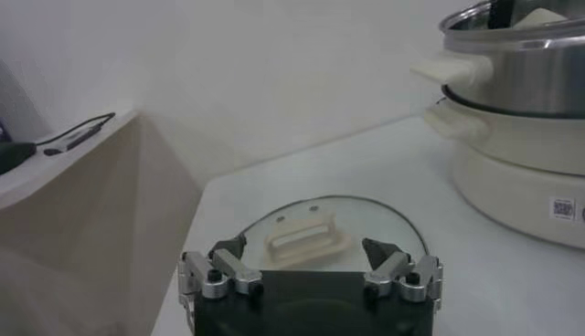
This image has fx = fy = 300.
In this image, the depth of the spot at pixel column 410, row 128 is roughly 61 cm.
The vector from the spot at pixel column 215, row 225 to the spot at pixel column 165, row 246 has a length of 33 cm.
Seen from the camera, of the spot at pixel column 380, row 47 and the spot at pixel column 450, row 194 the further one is the spot at pixel column 380, row 47.
